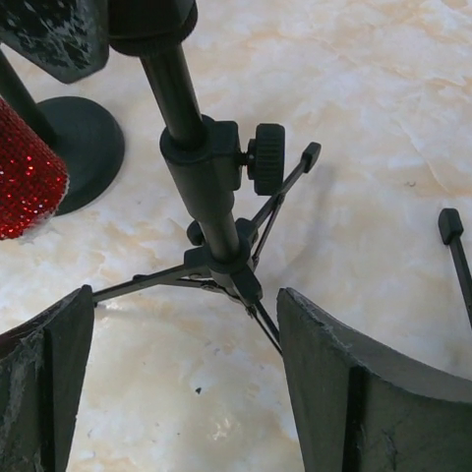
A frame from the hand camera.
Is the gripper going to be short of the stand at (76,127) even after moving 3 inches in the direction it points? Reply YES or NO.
YES
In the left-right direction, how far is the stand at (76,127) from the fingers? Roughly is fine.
4 inches to the left
